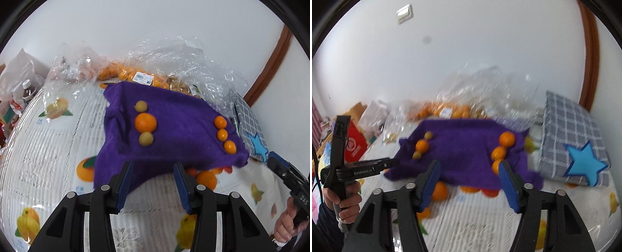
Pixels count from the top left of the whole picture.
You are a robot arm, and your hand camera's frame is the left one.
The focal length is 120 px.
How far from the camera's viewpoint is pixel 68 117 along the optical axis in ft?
0.63

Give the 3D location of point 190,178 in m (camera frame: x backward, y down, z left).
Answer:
(-0.089, 0.035, -0.031)

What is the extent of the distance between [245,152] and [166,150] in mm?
225

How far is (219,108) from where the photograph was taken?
13.51 inches

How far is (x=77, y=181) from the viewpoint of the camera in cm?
13.2

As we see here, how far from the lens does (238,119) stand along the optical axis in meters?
0.38

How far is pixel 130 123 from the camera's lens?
0.23 metres

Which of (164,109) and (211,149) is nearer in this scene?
(211,149)

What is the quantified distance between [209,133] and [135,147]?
20.4 centimetres

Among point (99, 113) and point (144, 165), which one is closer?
point (144, 165)

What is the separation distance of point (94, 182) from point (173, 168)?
0.12 m

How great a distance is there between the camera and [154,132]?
23.5 cm

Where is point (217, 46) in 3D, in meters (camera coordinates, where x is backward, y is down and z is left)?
(-0.336, -0.365, -0.266)

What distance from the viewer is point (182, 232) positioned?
0.13 m

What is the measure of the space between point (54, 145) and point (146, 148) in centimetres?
16.5

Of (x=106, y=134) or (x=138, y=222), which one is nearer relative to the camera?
(x=138, y=222)

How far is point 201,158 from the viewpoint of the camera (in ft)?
0.60
